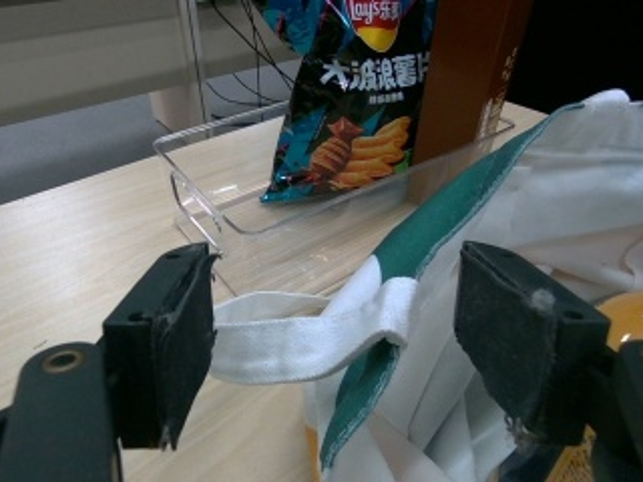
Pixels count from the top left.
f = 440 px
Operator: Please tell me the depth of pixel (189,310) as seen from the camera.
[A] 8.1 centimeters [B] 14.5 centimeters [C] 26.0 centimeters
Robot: A
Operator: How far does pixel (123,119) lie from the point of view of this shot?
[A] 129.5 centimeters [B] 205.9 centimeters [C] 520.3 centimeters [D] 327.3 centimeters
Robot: B
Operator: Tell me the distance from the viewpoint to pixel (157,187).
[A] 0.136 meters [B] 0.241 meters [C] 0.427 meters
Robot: C
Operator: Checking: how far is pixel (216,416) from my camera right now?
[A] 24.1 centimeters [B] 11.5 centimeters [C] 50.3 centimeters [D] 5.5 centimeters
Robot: A
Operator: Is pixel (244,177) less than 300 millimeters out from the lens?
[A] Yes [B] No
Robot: B
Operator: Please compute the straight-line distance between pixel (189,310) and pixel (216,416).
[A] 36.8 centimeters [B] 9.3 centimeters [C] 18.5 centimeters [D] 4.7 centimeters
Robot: C
